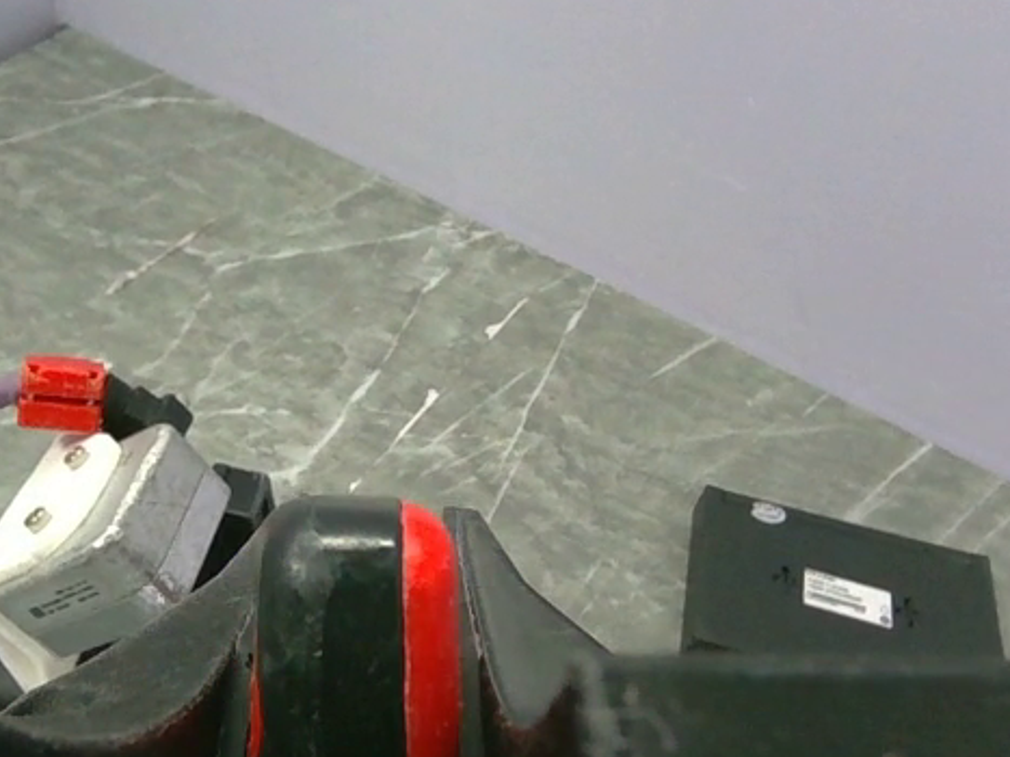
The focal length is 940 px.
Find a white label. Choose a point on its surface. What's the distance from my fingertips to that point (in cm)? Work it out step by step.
Where the fingertips would meet: pixel (387, 531), depth ~ 14.9 cm
White label: pixel (835, 595), depth ~ 48.9 cm
Forward = object depth - fingertip depth = 48.9 - 14.9 = 34.0 cm
Right of the fingertips ~ 22.2 cm
Down from the fingertips ~ 7.7 cm
Distance = sqrt(forward**2 + right**2 + down**2) = sqrt(34.0**2 + 22.2**2 + 7.7**2) = 41.3 cm
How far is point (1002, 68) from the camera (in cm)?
45.5
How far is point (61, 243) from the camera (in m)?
0.653
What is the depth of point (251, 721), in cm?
8.9
